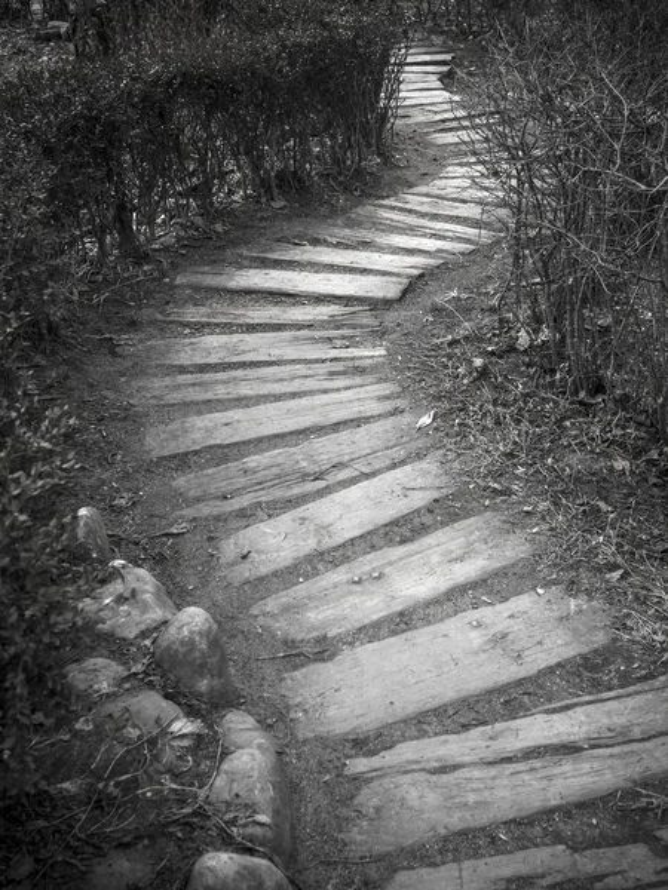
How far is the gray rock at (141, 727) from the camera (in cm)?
237.9
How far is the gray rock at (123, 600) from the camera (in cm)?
286.7
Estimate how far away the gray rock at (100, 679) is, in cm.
257.8
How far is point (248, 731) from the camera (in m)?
2.545
